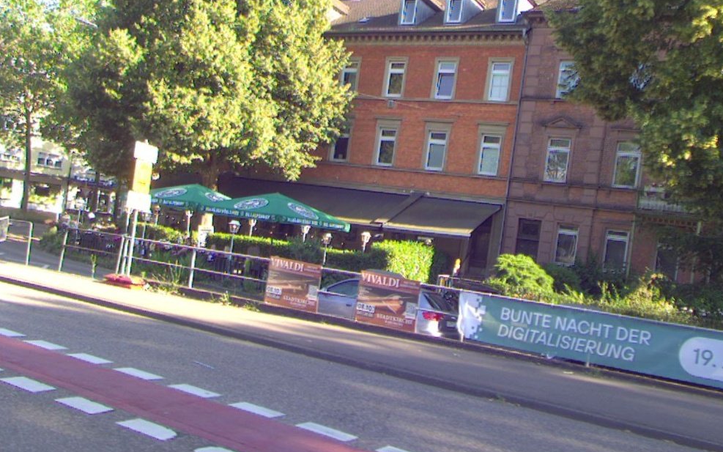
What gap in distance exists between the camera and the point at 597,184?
3154cm

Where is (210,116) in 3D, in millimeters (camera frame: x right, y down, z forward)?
(-6264, -4349, 30168)

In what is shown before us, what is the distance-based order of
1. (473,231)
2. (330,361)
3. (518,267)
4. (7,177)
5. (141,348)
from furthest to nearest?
(7,177), (473,231), (518,267), (330,361), (141,348)

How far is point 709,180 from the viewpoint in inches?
501

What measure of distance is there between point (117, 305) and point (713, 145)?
10.4 m

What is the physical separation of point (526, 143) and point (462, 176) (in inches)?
133

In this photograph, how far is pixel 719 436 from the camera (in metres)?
7.46

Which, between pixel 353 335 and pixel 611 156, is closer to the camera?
pixel 353 335

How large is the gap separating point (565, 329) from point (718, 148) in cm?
452

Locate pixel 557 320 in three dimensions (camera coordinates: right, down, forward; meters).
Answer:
(2.93, 1.37, 10.80)

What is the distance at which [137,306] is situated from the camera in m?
12.0

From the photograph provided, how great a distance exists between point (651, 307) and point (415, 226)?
440 inches

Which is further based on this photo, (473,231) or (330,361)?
(473,231)

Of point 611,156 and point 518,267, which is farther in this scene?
point 611,156

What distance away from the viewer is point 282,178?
3553 centimetres

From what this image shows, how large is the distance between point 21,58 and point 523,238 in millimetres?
33226

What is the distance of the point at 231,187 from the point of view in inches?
1586

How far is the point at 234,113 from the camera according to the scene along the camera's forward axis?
30391 mm

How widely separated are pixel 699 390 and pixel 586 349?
8.43ft

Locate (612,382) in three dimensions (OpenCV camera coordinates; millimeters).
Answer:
(3463, 2085, 9920)

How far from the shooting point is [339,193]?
37.4m

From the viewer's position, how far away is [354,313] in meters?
14.7

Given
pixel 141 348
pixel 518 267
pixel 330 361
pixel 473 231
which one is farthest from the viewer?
pixel 473 231
